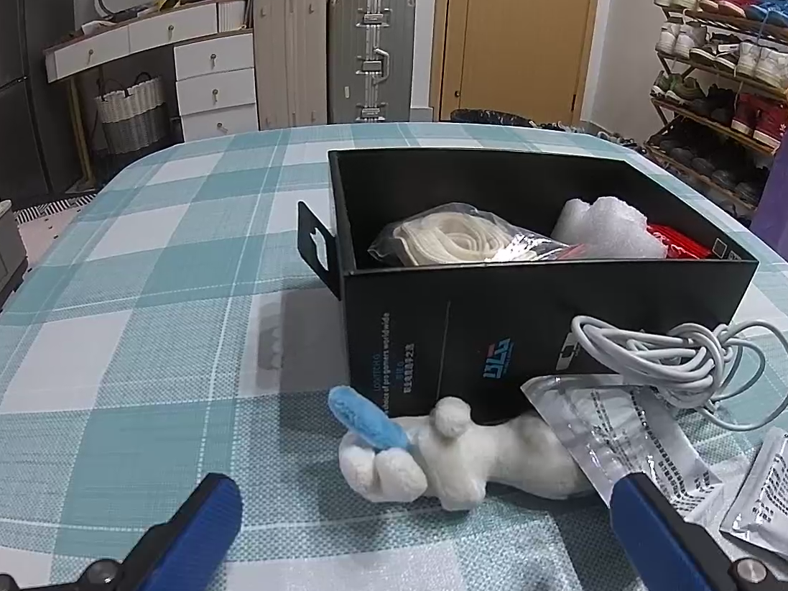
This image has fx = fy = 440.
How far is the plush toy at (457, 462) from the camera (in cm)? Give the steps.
Physical size ~ 3.5 cm
Edges: (452, 509), (464, 401)
Size in the image = sqrt((464 - 452)**2 + (509 - 401)**2) = 109 px
Distance = focal length * physical size / size in the image = 440 * 3.5 / 109 = 14.1 cm
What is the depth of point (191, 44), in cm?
127.8
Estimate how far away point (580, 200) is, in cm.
24.5
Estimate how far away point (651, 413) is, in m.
0.159
